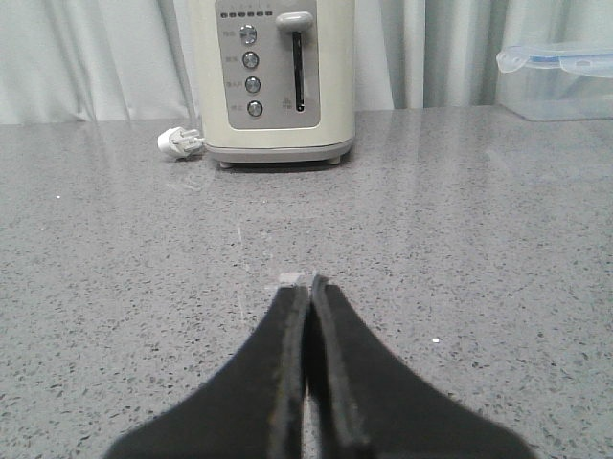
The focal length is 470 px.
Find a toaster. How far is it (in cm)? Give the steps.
Pixel: (277, 81)
Endpoints: (198, 83), (353, 83)
Size in the image = 353 - 198 = 155 px
True size ~ 13.9 cm
Depth = focal length * true size / size in the image = 470 * 13.9 / 155 = 42.1 cm
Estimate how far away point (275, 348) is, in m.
0.087
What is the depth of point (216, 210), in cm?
37.4
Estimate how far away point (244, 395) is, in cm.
7.1
